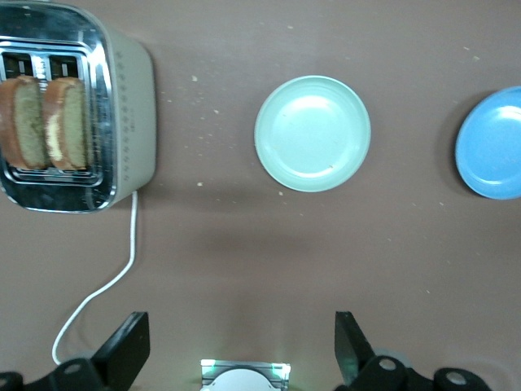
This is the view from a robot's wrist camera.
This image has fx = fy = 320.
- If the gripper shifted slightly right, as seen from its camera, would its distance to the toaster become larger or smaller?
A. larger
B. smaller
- A
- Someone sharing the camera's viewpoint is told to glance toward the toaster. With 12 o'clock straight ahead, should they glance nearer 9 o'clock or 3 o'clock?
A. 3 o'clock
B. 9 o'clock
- B
